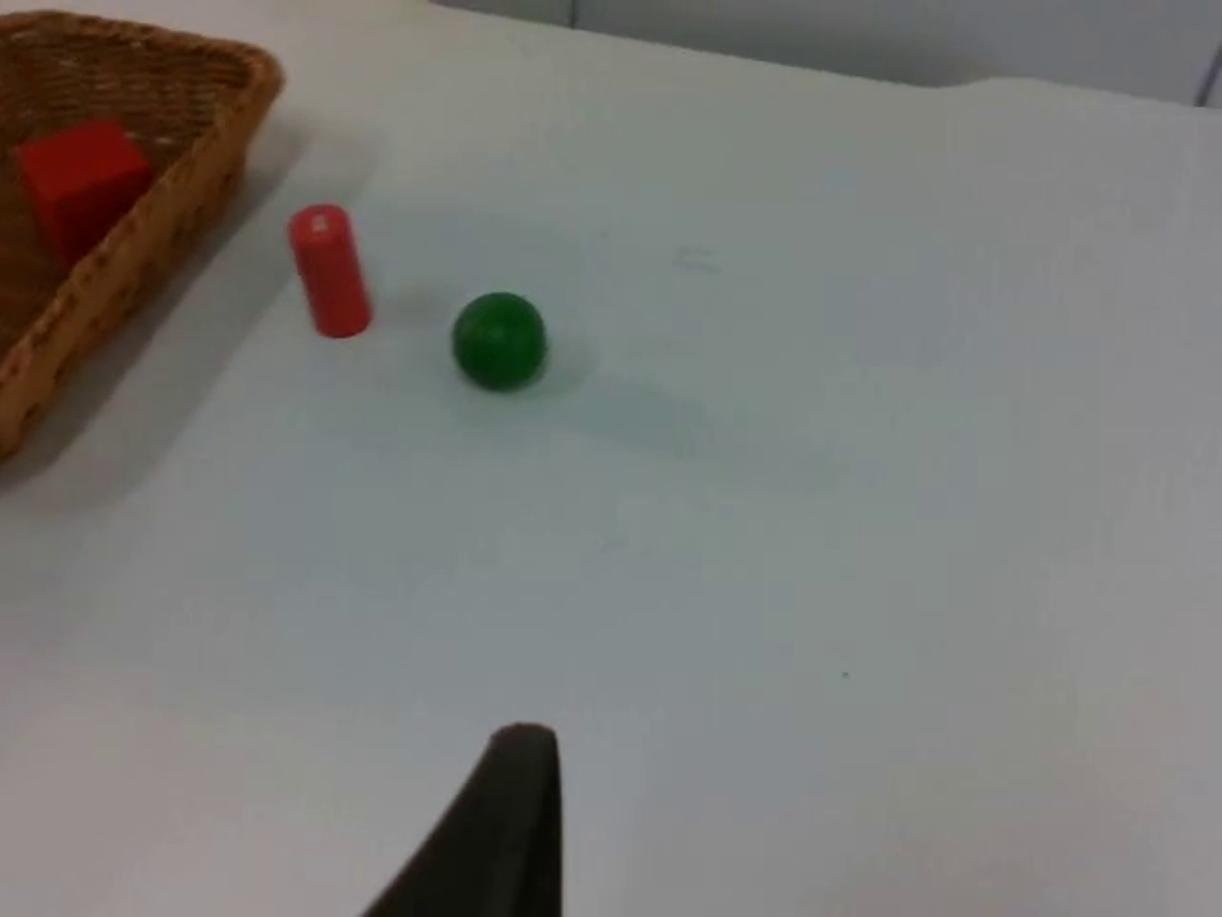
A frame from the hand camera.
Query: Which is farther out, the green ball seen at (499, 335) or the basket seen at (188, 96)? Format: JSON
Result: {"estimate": "basket"}
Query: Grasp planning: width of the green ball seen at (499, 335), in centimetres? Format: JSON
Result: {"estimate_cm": 4}
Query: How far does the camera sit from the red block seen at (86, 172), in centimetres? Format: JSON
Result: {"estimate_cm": 58}
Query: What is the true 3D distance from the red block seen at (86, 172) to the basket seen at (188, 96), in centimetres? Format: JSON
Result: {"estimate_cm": 11}
